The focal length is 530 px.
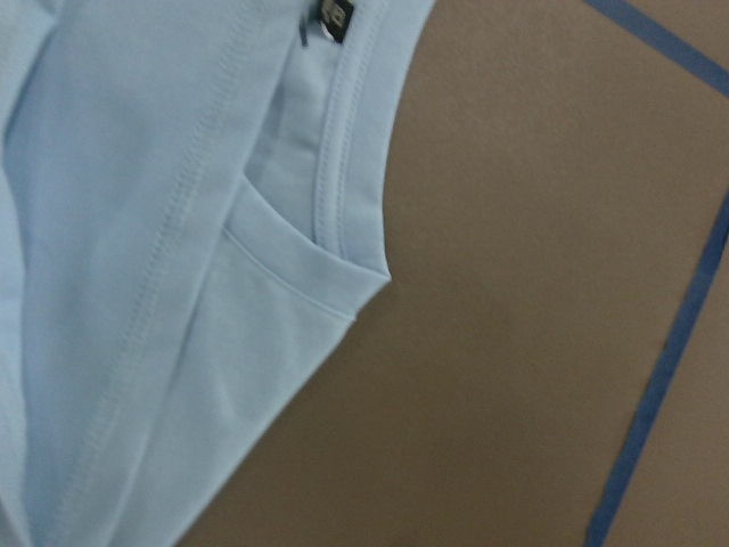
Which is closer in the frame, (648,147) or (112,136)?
(112,136)

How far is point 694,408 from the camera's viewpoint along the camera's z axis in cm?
22.4

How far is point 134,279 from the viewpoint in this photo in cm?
17.5

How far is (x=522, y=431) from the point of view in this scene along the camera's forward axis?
20.8 cm

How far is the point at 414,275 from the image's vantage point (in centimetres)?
19.8

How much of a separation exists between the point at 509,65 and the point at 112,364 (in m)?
0.181

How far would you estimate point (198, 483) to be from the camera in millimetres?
180

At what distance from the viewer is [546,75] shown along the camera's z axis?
0.684ft

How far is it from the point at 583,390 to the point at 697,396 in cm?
5.5

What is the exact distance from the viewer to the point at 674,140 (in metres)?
0.221

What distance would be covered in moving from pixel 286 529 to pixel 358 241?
10.7 cm

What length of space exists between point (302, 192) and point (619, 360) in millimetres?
145

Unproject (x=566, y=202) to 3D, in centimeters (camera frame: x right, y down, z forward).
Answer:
(8.0, -2.8, 21.1)

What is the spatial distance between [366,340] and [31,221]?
0.118 metres

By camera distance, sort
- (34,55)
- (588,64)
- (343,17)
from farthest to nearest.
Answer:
(588,64) → (343,17) → (34,55)

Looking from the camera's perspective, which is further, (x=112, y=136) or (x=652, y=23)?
(x=652, y=23)

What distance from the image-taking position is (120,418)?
0.175 metres

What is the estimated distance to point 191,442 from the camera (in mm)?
180

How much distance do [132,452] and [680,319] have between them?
0.220m

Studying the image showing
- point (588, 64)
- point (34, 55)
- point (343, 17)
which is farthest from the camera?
point (588, 64)

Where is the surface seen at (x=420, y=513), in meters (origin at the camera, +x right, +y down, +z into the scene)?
(0.021, 0.092, 0.200)

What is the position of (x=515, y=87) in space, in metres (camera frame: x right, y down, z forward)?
(0.058, -0.072, 0.206)
